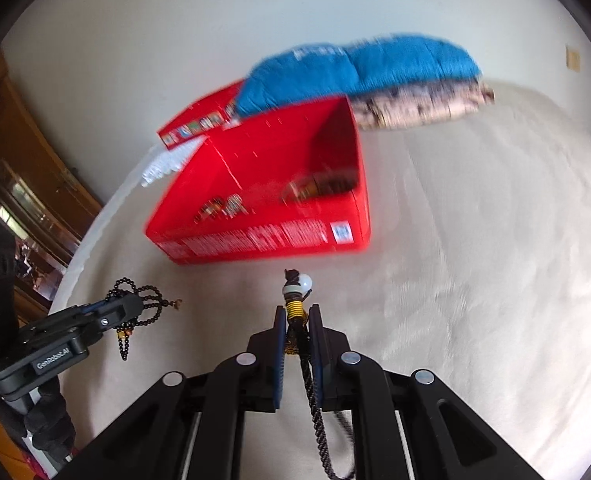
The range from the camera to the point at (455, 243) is 7.3 inches.
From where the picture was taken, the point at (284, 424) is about 5.6 inches away.
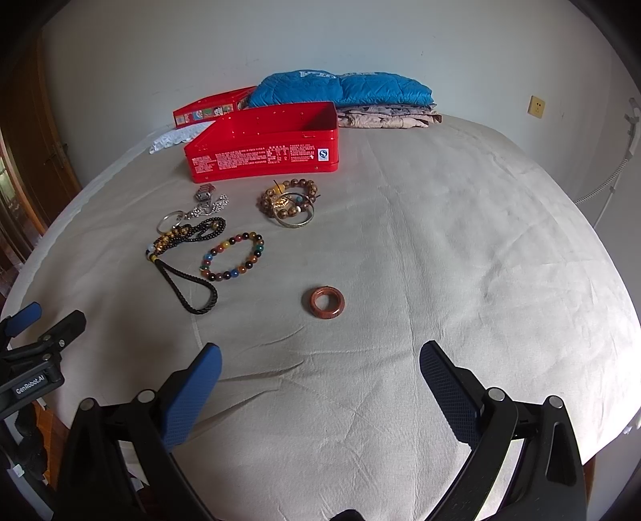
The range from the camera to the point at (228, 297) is 8.4 inches.
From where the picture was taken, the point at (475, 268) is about 8.9 inches away.
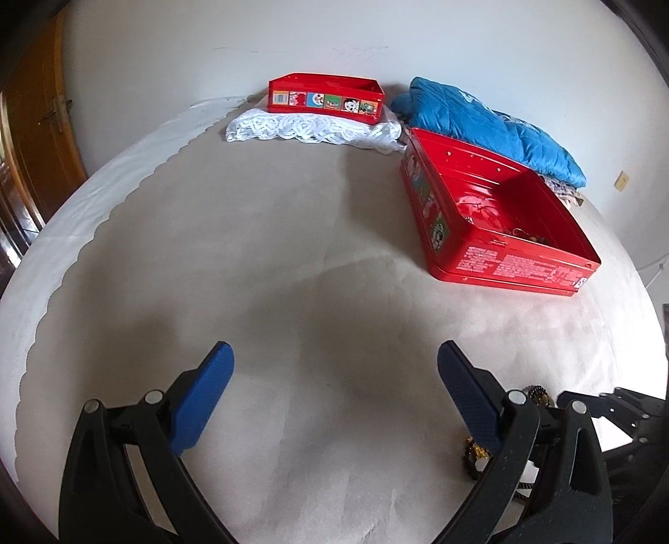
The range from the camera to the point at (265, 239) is 9.2 inches.
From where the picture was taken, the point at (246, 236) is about 9.3 inches away.
